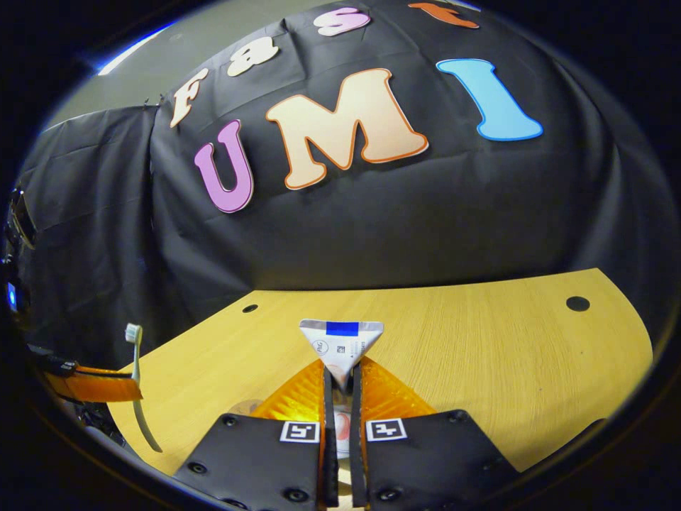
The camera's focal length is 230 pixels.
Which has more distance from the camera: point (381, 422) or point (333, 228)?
Point (333, 228).
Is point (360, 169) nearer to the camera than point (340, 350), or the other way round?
Point (340, 350).
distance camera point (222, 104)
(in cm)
Approximately 53.7 cm.
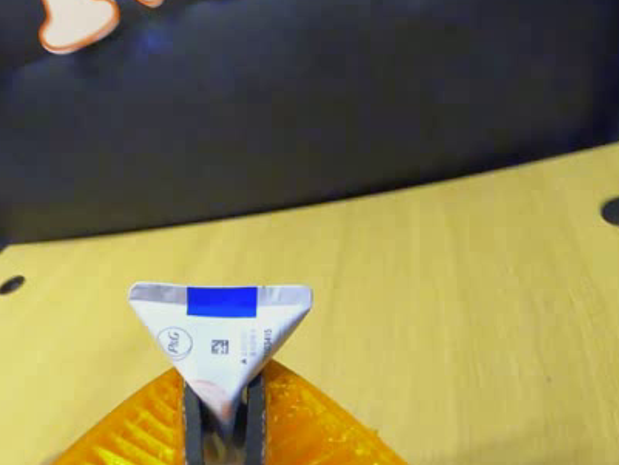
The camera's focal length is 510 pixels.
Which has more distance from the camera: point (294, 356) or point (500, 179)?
Point (500, 179).
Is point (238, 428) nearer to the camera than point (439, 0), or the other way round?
Point (238, 428).
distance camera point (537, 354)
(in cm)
Approximately 34.4 cm.
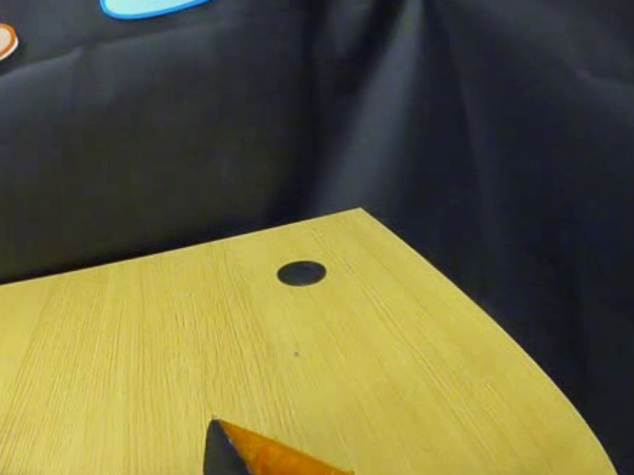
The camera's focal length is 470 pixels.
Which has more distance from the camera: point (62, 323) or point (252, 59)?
Point (252, 59).
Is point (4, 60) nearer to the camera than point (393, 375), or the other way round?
Point (393, 375).
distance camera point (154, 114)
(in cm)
Approximately 54.1 cm.
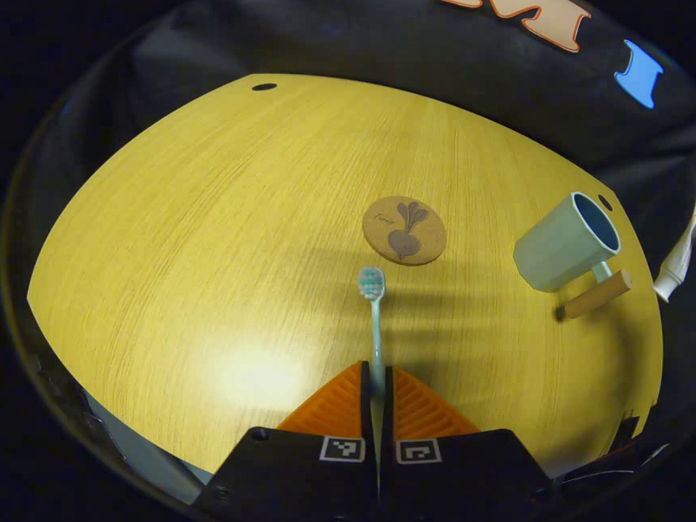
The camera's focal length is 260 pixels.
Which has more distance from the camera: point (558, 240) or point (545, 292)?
Point (545, 292).
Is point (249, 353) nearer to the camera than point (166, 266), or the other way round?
Point (249, 353).
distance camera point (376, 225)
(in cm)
Approximately 21.4 cm.
